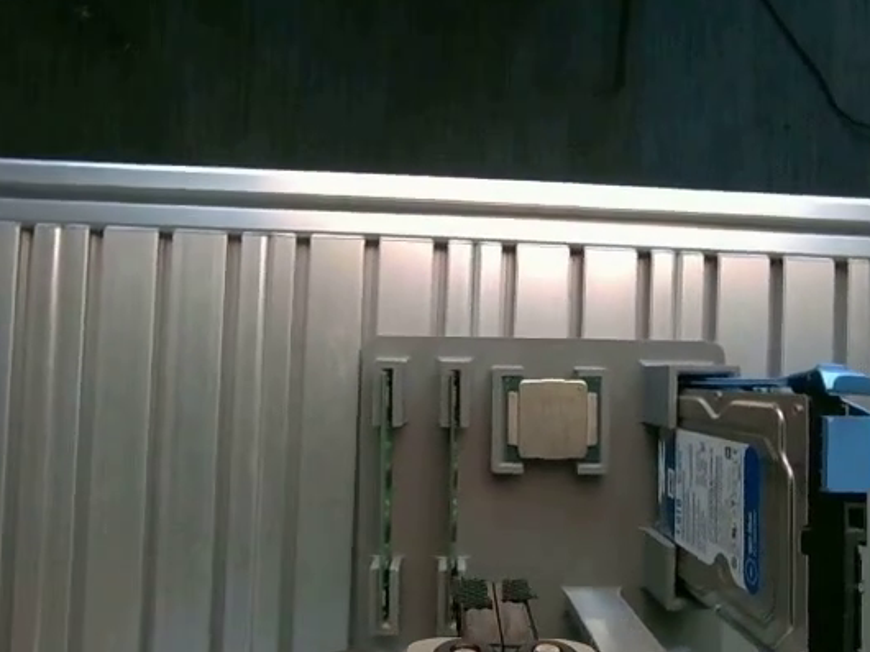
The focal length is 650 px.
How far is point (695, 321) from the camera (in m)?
0.38
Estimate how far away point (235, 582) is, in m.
0.37
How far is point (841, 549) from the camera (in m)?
0.22
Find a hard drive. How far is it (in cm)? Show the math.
Pixel: (732, 460)
Edge pixels: (732, 624), (734, 391)
Span in the image = sqrt((734 - 732)^2 + (624 - 391)^2) = 233 px
Actual span ≈ 9.9 cm
Depth = focal length * actual span / span in the image = 650 * 9.9 / 233 = 27.6 cm
